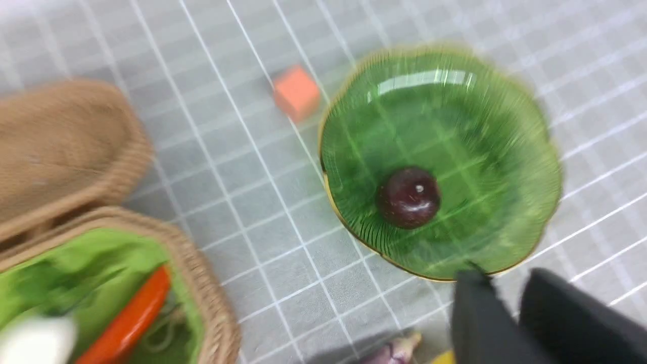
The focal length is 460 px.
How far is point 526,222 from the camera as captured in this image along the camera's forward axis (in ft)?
1.49

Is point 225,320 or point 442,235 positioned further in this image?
point 442,235

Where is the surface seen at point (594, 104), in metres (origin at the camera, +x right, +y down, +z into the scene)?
(0.343, -0.106, 0.588)

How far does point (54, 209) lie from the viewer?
1.088 feet

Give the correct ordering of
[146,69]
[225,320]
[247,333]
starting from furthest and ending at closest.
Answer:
[146,69], [247,333], [225,320]

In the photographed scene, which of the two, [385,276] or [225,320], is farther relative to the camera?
[385,276]

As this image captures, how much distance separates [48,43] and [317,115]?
30.5 centimetres

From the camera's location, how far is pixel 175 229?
1.101 feet

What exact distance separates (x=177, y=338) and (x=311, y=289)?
5.24 inches

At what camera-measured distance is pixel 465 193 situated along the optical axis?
49.7 centimetres

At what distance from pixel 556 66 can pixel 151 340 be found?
0.57m

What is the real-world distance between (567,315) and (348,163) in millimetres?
388

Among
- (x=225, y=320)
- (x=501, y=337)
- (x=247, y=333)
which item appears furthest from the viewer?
(x=247, y=333)

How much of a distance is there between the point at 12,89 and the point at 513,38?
60.1 cm

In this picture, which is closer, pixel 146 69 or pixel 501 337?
pixel 501 337

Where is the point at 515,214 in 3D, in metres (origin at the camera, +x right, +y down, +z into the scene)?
(0.191, 0.027, 0.464)

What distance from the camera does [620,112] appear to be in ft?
1.93

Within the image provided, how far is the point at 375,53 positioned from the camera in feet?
1.81

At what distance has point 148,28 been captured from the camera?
0.53 metres

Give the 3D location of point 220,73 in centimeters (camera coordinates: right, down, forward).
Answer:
(-12.3, -13.2, 52.8)

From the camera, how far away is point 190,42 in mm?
537

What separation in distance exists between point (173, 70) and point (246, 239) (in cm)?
21.7

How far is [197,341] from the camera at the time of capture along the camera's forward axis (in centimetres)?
31.2
